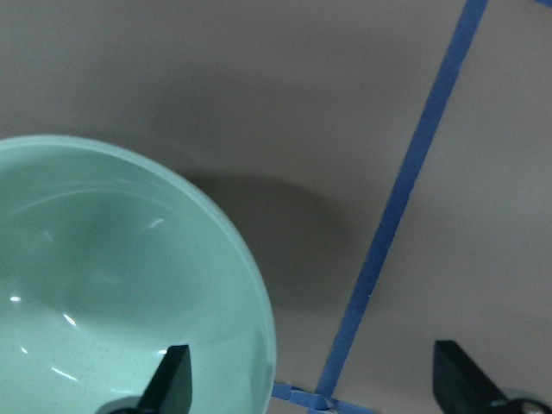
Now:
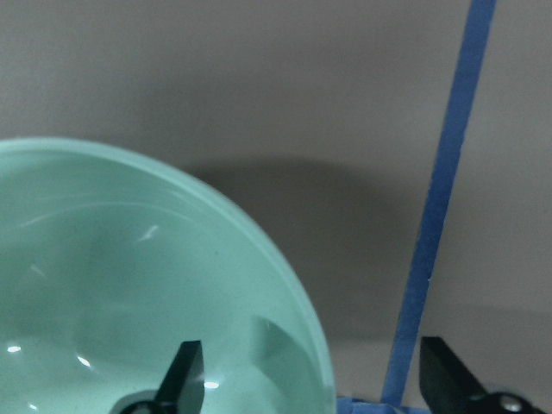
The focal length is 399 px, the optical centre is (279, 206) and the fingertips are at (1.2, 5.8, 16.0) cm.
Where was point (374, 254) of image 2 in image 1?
[328, 267]
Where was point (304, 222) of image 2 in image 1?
[274, 232]
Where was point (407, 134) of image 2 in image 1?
[371, 168]
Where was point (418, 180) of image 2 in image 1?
[374, 210]
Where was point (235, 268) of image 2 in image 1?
[209, 261]
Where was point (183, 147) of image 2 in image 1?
[184, 151]
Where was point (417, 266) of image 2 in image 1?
[361, 282]
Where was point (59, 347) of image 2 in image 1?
[49, 304]
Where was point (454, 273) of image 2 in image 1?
[392, 290]
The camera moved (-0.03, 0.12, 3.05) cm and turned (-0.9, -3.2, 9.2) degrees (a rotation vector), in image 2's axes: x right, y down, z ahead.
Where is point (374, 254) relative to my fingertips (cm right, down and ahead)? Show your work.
Match in image 1: (328, 267)
Lens distortion: small
Corrected for the turn = (328, 267) rotated by (0.9, 3.2, -9.2) degrees = (359, 251)
Shift in x = 359 − 374 = -15 px
Pixels from centre = 359 − 279 = 80 px
Depth = (focal length × move right − pixels from centre × move ahead) / shift = (399 × (-0.03) − 80 × 3.05) / (-15) = (-11.97 − 244) / (-15) = -255.97 / (-15) = 17.1 cm
Right of the camera = (x − centre x) × depth / focal length = (374 − 279) × 17.1 / 399 = 4.1 cm
Down from the camera = (y − centre y) × depth / focal length = (254 − 206) × 17.1 / 399 = 2.1 cm
Offset = (right, down, depth) − fingertips = (4.1, 2.1, 17.1) − (1.2, 5.8, 16.0) = (2.9, -3.7, 1.1) cm
If I closed now, would that point be between the fingertips? no
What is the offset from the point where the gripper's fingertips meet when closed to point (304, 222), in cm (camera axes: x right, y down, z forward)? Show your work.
Match in image 1: (274, 232)
Lens distortion: small
Corrected for the turn = (274, 232) rotated by (0.9, 3.2, -9.2) degrees = (300, 224)
Shift in x = 300 − 304 = -4 px, too small to triangulate
Depth by eye ≈ 17.2 cm
Right of the camera = (x − centre x) × depth / focal length = (304 − 279) × 17.2 / 399 = 1.1 cm
Down from the camera = (y − centre y) × depth / focal length = (222 − 206) × 17.2 / 399 = 0.7 cm
Offset = (right, down, depth) − fingertips = (1.1, 0.7, 17.2) − (1.2, 5.8, 16.0) = (-0.1, -5.1, 1.2) cm
If I closed now, would that point be between the fingertips? no
